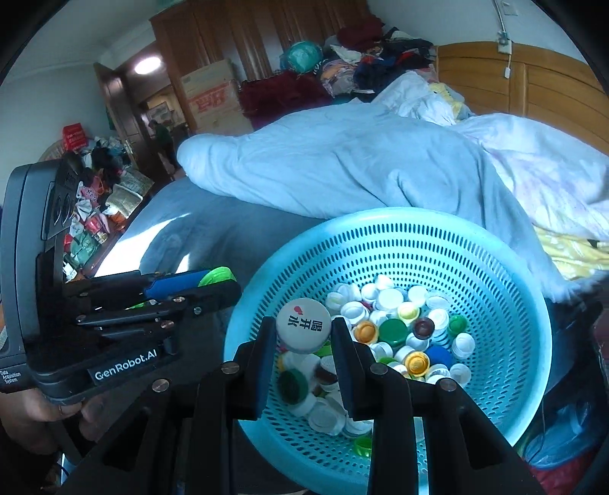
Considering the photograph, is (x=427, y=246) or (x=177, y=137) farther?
(x=177, y=137)

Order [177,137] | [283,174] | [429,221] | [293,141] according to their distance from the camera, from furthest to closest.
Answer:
1. [177,137]
2. [293,141]
3. [283,174]
4. [429,221]

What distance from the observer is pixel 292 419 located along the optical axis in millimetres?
205

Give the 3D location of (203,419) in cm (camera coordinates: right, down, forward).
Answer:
(-2.8, 4.5, 5.2)

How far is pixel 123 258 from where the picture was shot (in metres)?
0.702

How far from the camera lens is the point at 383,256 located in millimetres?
349

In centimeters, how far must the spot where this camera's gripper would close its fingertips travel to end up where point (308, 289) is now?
21.4

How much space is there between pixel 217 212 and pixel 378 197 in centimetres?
52.6

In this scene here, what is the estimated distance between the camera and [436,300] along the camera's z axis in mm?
296

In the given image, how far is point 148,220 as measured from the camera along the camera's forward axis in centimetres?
90.6

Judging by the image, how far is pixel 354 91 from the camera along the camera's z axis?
4.046 ft

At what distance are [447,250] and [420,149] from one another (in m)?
0.328

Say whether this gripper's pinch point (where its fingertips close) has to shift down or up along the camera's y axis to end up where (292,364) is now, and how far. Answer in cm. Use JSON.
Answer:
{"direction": "down", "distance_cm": 7.6}

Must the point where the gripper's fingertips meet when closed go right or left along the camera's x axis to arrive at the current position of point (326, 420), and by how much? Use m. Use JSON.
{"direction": "right", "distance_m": 0.027}

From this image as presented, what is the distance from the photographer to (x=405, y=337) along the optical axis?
26.4 cm

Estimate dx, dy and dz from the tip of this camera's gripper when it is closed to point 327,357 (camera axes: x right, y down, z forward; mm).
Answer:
(30, 70, 118)

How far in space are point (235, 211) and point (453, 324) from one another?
0.654 metres

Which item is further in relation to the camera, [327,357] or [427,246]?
[427,246]

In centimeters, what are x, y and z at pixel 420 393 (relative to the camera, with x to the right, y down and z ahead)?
(4.2, 4.6, 6.4)

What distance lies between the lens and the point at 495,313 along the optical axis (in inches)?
8.37

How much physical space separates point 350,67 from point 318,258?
1.659 m

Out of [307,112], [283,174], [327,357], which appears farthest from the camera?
[307,112]

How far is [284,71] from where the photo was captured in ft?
4.380

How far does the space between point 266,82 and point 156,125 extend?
139.89 inches

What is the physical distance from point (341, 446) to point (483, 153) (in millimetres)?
591

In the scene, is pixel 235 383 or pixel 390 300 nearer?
pixel 235 383

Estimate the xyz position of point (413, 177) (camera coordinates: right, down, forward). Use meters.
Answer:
(0.216, -0.162, 0.385)
